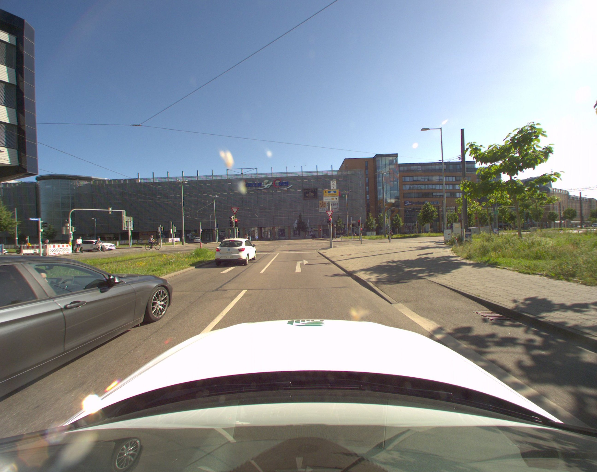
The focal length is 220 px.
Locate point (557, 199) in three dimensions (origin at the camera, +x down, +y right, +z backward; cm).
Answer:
(-418, 3060, -2682)

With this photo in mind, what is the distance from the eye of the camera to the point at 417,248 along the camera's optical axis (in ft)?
54.1

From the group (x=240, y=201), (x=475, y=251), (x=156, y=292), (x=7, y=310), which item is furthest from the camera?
(x=240, y=201)

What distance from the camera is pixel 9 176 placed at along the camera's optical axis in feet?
67.4

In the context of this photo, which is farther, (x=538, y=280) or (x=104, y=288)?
(x=538, y=280)

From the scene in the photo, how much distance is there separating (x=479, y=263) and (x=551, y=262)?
193 cm

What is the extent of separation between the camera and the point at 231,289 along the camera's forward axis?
665 cm

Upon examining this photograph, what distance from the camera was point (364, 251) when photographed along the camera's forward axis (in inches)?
656

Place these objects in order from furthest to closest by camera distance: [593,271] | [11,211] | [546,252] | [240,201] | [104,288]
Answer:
[240,201] → [11,211] → [546,252] → [593,271] → [104,288]

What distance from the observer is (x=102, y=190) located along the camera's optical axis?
79.2 m

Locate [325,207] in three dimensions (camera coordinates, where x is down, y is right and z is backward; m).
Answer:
(-9.45, 8.01, -78.55)

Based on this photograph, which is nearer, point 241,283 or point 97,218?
point 241,283

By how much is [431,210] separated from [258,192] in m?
55.2

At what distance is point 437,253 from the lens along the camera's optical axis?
12.3 m

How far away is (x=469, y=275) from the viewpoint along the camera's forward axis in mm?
6883

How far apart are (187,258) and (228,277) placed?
20.7 ft

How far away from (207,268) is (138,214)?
287 ft

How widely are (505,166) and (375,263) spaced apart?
947 cm

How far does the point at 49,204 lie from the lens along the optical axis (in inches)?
3075

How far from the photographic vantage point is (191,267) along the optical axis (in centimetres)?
1096

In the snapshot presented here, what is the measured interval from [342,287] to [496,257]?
777 cm

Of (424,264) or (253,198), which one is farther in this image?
(253,198)

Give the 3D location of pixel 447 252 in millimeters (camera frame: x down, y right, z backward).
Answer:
(986, 8291, -12750)
